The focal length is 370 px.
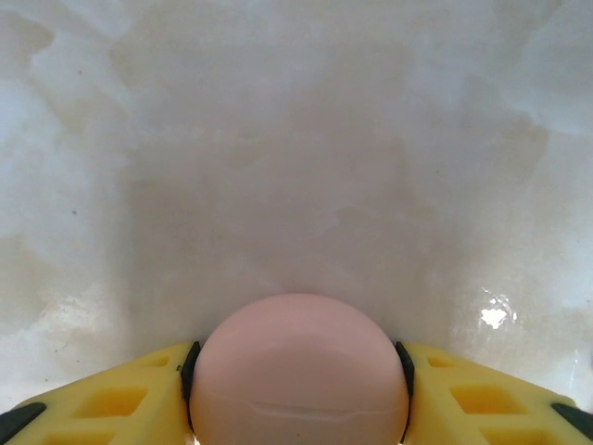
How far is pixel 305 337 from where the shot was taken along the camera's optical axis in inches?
2.85

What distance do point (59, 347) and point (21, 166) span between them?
47 mm

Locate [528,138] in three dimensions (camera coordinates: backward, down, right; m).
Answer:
(-0.079, -0.019, 0.050)

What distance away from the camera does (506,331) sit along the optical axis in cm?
9.1

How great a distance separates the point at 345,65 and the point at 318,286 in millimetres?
50

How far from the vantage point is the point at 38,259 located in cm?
8.7

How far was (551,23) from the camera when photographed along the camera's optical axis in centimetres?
7.2

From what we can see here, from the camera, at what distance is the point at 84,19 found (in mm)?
73

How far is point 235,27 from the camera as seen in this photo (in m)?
0.07

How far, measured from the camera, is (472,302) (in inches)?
3.52

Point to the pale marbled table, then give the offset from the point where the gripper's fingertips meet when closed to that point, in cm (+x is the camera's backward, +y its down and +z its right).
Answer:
(278, 139), offset (1.4, -5.4, -0.5)

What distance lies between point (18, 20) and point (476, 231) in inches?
4.24

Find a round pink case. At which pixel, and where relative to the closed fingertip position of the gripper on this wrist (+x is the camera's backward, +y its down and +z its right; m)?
(298, 365), offset (0.021, -0.008, 0.000)

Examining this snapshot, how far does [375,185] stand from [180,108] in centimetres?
4.6

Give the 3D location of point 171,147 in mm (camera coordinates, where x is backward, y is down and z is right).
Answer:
(-80, -17, -27)

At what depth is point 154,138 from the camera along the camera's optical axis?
79 mm
